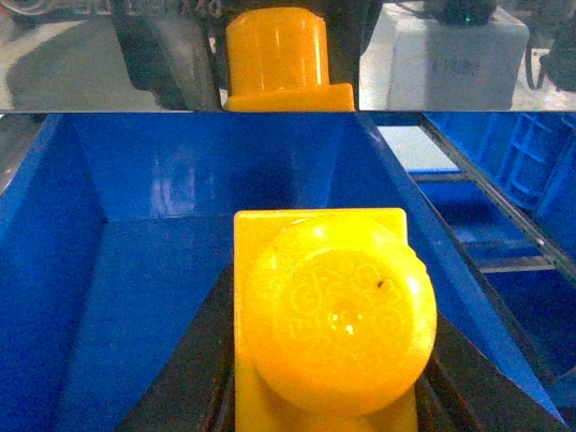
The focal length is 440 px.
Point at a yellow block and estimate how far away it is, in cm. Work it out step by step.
Location: (333, 315)
Opposite edges: (234, 319), (437, 319)
Span in the image = 437 - 234 = 203 px
True span: about 3.1 cm
Depth = focal length * true span / span in the image = 440 * 3.1 / 203 = 6.7 cm
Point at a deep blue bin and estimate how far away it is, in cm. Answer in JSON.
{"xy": [129, 271], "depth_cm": 52.5}
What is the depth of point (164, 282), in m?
0.516
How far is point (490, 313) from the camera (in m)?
0.277
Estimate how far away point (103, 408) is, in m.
0.399
